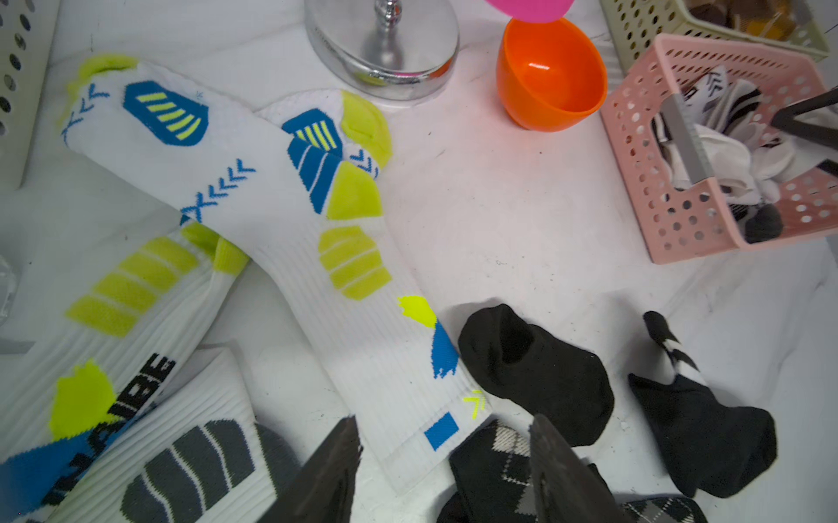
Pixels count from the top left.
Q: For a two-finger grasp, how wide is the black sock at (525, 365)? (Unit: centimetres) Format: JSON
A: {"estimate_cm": 6.3}
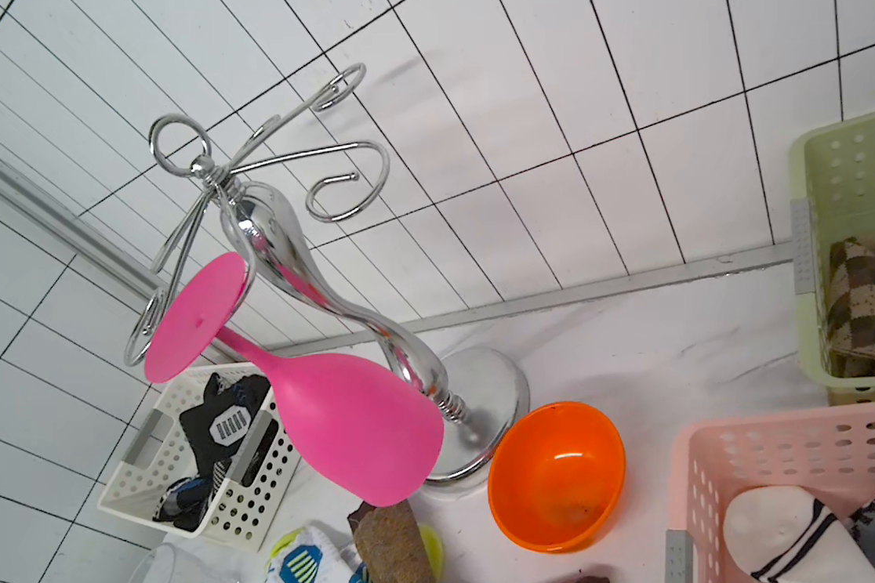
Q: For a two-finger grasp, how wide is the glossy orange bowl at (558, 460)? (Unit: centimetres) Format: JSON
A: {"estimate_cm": 10.0}
